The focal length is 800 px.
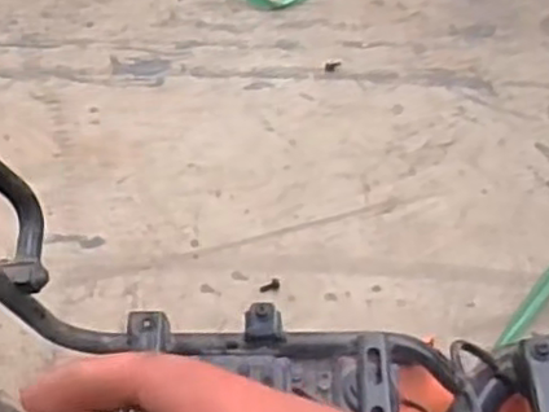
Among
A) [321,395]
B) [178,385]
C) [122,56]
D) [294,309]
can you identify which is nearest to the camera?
[178,385]

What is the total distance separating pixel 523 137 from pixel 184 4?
510mm

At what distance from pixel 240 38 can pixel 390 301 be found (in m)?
0.433

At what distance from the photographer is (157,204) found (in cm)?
100.7

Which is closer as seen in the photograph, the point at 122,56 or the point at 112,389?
the point at 112,389

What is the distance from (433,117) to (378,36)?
0.487 ft

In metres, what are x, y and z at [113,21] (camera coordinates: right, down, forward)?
(-0.238, -0.272, 1.153)

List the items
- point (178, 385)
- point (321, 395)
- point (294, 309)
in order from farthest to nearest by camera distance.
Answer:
1. point (294, 309)
2. point (321, 395)
3. point (178, 385)

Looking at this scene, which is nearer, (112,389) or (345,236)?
(112,389)

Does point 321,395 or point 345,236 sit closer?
point 321,395

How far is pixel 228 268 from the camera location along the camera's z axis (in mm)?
967

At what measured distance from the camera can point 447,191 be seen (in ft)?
3.389

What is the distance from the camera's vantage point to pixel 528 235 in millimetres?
1012

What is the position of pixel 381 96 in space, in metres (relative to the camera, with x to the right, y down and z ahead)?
(0.143, -0.149, 1.100)

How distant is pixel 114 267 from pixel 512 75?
60.0 cm

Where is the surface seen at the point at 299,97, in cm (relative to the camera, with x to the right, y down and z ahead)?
(3.3, -14.7, 109.2)

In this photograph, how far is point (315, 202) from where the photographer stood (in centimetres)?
101.5

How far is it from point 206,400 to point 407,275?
0.719 m

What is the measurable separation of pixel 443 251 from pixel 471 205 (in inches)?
3.48

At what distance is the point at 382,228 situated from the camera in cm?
99.7

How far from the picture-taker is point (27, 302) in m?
0.590

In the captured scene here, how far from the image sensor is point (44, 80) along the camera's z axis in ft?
3.562

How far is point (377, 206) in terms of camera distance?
1.014 meters
